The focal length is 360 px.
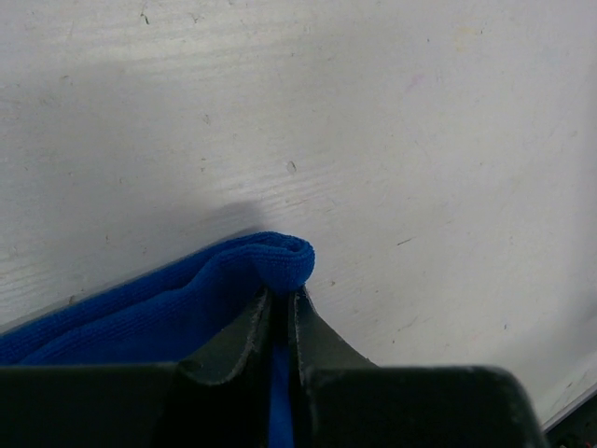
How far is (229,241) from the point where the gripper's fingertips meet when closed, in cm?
3.1

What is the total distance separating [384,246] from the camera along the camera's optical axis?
0.198m

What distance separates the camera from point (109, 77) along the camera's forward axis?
0.121 metres

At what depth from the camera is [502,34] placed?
0.622 feet

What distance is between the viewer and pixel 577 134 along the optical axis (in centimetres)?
24.5

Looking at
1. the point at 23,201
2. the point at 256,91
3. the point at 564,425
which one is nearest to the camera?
the point at 23,201

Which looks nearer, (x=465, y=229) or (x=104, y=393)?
(x=104, y=393)

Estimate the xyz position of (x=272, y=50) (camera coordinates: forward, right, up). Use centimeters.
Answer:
(14.1, -1.2, 6.9)

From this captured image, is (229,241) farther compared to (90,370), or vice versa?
(229,241)

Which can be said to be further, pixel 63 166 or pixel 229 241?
pixel 229 241

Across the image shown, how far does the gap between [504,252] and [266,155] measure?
18.6cm

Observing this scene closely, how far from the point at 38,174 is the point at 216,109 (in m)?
0.064

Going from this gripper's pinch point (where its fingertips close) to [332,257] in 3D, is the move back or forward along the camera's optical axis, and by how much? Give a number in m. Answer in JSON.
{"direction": "forward", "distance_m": 0.036}

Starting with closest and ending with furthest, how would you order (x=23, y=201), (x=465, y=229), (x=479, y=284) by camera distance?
1. (x=23, y=201)
2. (x=465, y=229)
3. (x=479, y=284)

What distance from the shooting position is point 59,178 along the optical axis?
12.3 cm

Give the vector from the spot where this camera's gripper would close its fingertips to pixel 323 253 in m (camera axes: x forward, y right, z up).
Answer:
(0.033, 0.017, 0.011)

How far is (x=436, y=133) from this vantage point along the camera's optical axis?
0.190 m

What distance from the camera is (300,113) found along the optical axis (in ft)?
0.505

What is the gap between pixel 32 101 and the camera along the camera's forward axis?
0.373ft

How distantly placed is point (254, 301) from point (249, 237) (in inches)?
1.71

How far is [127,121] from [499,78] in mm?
189

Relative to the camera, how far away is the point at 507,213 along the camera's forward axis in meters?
0.237

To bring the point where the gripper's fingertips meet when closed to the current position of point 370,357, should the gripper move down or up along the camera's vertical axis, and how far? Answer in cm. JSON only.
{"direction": "down", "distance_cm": 5.5}

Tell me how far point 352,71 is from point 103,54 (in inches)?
3.80

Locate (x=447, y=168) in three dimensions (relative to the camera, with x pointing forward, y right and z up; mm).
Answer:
(201, 79, 32)

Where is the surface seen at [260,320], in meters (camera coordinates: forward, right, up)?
(0.101, -0.012, -0.026)
